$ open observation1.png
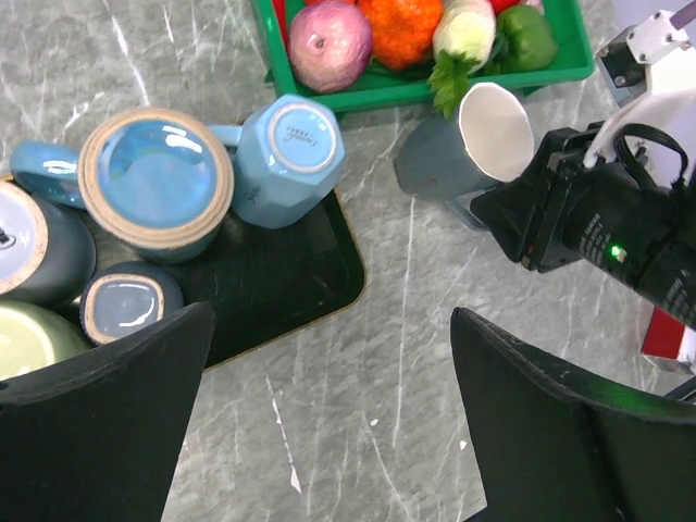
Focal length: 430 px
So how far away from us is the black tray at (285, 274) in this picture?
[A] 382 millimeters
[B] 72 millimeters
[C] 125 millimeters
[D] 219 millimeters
A
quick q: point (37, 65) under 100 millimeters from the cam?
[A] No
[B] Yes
A
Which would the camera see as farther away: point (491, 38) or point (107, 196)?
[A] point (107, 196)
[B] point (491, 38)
B
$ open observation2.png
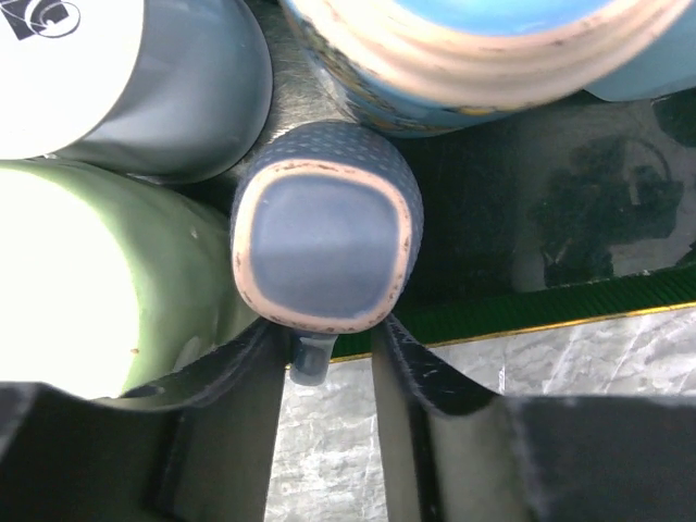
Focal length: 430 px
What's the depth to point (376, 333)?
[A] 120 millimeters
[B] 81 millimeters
A
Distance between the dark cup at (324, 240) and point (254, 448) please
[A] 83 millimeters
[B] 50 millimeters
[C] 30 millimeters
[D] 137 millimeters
B
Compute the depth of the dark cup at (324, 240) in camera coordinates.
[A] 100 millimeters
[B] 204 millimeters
A
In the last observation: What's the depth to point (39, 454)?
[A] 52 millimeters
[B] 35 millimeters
B
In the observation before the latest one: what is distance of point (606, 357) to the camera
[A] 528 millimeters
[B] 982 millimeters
A
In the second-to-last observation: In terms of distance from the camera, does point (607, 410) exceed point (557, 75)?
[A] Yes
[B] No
B
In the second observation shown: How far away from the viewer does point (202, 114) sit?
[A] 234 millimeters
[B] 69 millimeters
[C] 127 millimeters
C
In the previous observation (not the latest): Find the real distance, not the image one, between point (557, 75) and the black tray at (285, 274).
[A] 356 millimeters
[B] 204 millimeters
A
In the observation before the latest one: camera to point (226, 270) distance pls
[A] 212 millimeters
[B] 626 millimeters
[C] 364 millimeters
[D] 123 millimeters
C
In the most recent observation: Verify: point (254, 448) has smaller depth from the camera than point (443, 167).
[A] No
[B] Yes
B
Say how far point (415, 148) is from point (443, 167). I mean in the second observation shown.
15 millimeters
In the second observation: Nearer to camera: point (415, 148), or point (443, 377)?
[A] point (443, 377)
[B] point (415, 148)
A
